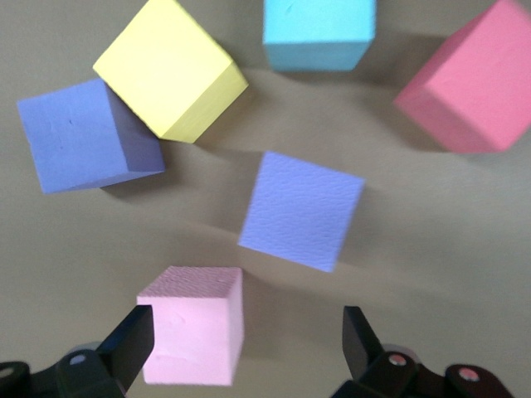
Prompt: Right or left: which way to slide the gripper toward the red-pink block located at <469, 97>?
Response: right

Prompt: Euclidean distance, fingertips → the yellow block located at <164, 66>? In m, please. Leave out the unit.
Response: 0.152

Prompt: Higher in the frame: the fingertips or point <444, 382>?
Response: the fingertips

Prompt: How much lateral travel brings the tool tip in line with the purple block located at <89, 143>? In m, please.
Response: left 0.101

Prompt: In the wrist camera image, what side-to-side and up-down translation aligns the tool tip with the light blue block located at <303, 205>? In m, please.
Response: right 0.031, up 0.058

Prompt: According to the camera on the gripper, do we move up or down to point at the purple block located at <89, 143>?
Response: up

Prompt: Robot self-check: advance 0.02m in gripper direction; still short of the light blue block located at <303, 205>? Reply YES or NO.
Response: YES

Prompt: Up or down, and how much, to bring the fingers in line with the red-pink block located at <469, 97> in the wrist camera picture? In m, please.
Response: up 0.120

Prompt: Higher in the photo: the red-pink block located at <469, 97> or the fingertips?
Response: the red-pink block located at <469, 97>

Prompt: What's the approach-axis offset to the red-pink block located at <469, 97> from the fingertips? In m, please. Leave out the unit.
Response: 0.026

